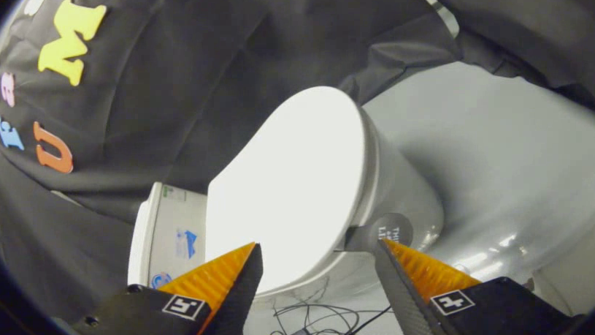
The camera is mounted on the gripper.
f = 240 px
1. How far does the cistern lie from the point of view of this shot? Measure in m. Just the number.
0.472
2. Give the pixel coordinates of the black cloth wall.
(196, 53)
